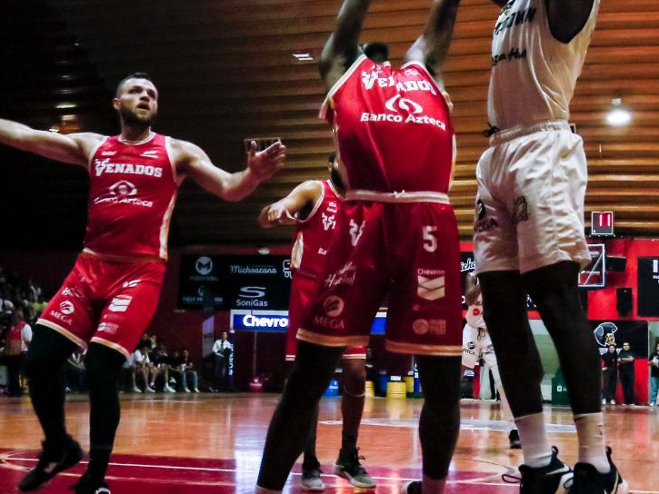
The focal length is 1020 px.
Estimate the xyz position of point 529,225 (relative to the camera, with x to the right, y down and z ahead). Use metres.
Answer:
(0.68, -0.07, 3.43)

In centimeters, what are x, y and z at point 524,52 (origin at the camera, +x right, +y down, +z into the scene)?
(70, -70, 359)

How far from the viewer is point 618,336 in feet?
73.1

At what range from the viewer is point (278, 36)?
18299 millimetres

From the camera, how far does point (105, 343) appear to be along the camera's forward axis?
4756 mm

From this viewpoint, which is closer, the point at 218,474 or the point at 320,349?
the point at 320,349

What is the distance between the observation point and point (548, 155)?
3.47 metres

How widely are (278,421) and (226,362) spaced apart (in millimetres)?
21327

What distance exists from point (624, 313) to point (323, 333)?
19.9 metres

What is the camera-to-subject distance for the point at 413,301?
3.49 m

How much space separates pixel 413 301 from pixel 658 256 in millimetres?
19824

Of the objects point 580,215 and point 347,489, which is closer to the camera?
point 580,215

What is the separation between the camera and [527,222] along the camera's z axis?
11.3 ft

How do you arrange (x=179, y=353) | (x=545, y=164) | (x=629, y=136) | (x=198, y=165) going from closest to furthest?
1. (x=545, y=164)
2. (x=198, y=165)
3. (x=629, y=136)
4. (x=179, y=353)

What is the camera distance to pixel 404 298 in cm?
352

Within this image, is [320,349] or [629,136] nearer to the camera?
[320,349]

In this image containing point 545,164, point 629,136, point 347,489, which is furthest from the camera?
point 629,136

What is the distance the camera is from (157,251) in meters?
5.06

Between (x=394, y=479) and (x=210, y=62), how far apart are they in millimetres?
13721

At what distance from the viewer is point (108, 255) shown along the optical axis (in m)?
5.00

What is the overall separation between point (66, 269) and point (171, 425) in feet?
50.1

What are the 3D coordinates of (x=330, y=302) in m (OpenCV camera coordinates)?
(0.00, 0.19, 3.44)

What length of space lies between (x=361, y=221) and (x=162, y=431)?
7637mm
